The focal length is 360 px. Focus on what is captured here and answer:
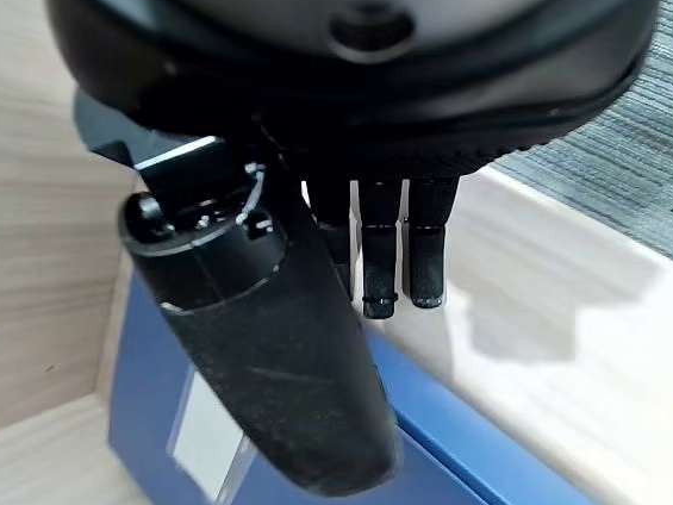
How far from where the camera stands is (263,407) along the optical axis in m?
0.072

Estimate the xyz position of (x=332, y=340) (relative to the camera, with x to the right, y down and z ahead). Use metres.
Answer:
(-0.001, 0.018, 0.072)

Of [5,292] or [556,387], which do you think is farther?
[5,292]

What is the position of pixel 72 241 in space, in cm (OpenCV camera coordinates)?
(-18.6, -0.8, 26.3)

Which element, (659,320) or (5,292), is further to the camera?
(5,292)

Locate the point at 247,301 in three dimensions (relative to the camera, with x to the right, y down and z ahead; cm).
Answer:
(-1.5, 0.8, 6.2)

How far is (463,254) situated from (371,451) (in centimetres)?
9.7

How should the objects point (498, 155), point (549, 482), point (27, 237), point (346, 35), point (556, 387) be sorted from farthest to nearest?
point (27, 237) → point (556, 387) → point (549, 482) → point (498, 155) → point (346, 35)

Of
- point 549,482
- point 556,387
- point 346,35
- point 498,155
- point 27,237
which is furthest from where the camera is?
point 27,237

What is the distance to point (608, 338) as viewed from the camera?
5.35 inches

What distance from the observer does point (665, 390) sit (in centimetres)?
12.9

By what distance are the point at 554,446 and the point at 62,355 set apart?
35.8cm

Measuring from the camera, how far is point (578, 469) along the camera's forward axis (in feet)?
0.469

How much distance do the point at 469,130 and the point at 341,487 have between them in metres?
0.085

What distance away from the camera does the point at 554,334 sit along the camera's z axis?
0.471 ft

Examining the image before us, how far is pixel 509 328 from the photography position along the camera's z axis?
15.0 centimetres

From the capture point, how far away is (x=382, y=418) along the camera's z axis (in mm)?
88

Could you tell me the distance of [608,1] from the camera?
4.7 centimetres

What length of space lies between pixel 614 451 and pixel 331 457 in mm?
128

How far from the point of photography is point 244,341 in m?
0.065

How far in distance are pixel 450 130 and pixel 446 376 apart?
13.1 cm

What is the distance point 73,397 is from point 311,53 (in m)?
0.413

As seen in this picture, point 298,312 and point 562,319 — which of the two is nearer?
point 298,312
